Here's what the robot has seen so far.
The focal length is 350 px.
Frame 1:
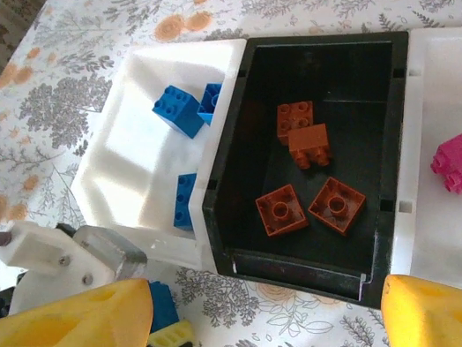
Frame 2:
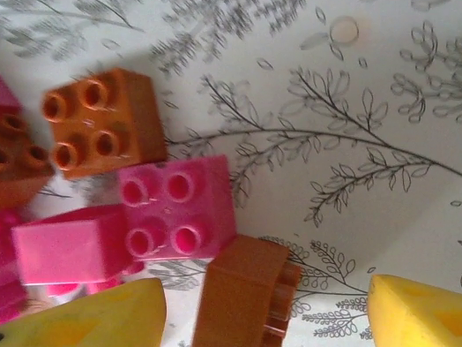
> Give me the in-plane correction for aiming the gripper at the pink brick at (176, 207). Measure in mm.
Left by 28 millimeters, up by 13 millimeters
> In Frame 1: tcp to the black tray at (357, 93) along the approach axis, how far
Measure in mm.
About 223 millimeters
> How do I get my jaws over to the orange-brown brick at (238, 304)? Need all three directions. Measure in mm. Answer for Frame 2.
Left by 8 millimeters, down by 3 millimeters, back by 1 millimeter
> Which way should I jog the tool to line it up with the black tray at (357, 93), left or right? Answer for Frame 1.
Right
